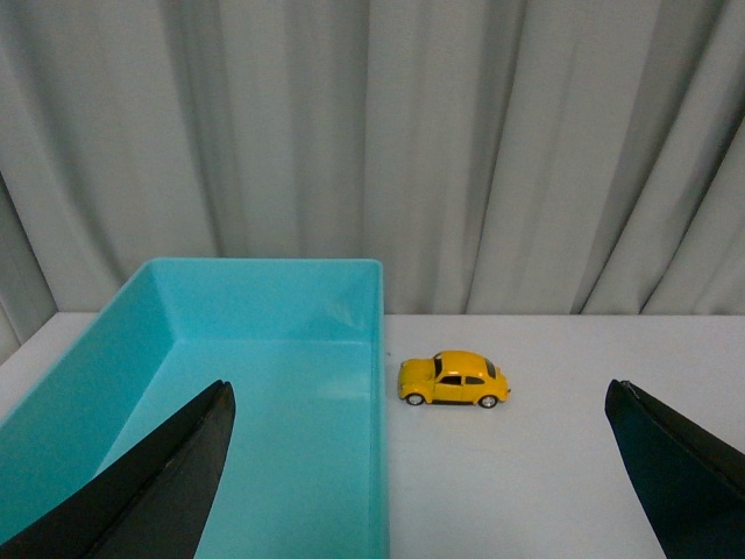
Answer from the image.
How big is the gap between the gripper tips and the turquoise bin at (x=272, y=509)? 29.5 centimeters
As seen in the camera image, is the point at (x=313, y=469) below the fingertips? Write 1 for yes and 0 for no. 1
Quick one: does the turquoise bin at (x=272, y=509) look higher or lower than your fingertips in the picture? lower
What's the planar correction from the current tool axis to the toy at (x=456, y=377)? right 7.0 centimeters, down 21.8 centimeters
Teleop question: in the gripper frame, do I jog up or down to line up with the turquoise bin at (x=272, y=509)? down
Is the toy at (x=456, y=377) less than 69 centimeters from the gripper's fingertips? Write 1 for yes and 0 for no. 1
